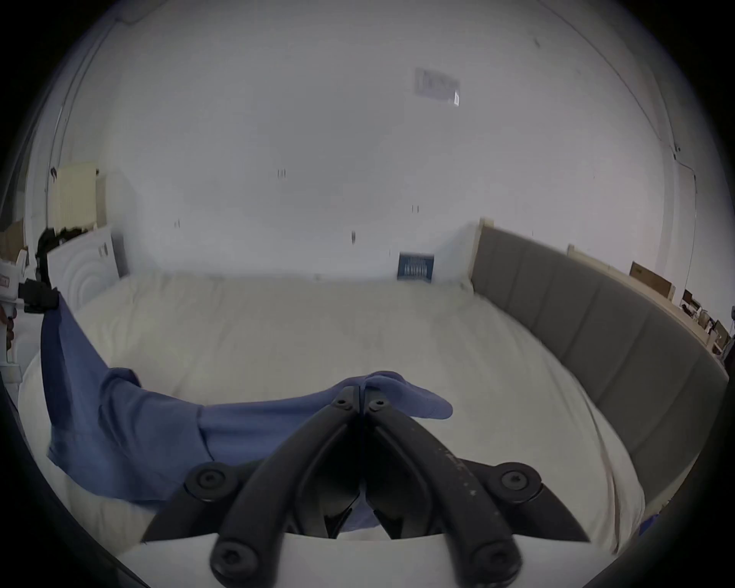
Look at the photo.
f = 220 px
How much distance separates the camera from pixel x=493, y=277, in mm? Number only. 770
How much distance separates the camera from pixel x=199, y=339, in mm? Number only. 461
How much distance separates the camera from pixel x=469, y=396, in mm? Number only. 383
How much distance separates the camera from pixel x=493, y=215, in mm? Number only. 942
